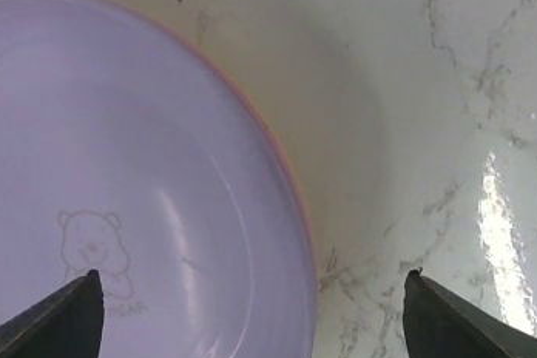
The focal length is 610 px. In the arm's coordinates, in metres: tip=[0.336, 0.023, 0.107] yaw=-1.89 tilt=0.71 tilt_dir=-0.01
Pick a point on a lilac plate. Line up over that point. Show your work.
Lilac plate: at (54, 142)
Spot straight below the gripper: (297, 234)
Gap right in the image ~ -0.109 m
Gap up in the image ~ 0.027 m
Image right, in the arm's axes = (cos(yaw), sin(yaw)) = (cos(-1.89), sin(-1.89)) = (-0.314, -0.949)
Image up, in the arm's axes = (-sin(yaw), cos(yaw)) = (0.949, -0.314)
Move = gap right * image right + gap up * image up = -0.109 * (-0.314, -0.949) + 0.027 * (0.949, -0.314) = (0.060, 0.095) m
New position = tip + move = (0.336, 0.023) + (0.060, 0.095) = (0.396, 0.118) m
Distance to move = sqrt(0.060**2 + 0.095**2) = 0.112 m
Lined up before the move (within 0.02 m)? 0.112 >= 0.02, so no
